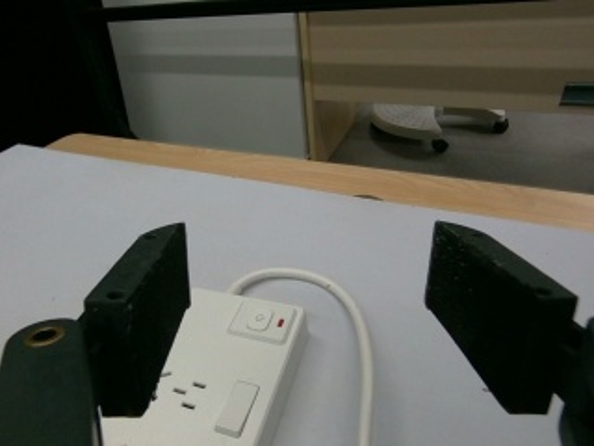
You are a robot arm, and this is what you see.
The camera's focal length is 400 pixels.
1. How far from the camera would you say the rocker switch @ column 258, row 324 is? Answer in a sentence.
The camera depth at the rocker switch @ column 258, row 324 is 25.1 cm.
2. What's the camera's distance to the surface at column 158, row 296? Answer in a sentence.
From the lens, the surface at column 158, row 296 is about 8.0 cm away.
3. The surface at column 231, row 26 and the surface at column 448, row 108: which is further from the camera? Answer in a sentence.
For the surface at column 231, row 26 versus the surface at column 448, row 108, the deeper object is the surface at column 448, row 108.
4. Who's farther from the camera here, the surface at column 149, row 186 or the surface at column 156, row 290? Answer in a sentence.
When the surface at column 149, row 186 and the surface at column 156, row 290 are compared by camera distance, the farther is the surface at column 149, row 186.
